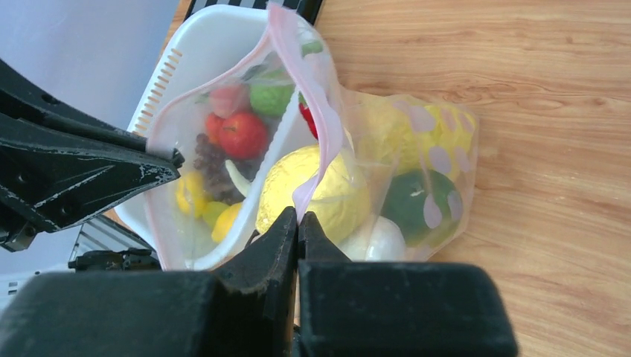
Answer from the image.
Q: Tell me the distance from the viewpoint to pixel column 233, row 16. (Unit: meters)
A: 0.454
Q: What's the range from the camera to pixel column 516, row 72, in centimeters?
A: 38.9
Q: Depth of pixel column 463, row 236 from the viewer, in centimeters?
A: 37.5
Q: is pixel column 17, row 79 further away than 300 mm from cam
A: no
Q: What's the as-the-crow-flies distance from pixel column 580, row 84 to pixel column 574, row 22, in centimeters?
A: 7.9
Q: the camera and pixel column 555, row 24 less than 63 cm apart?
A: yes
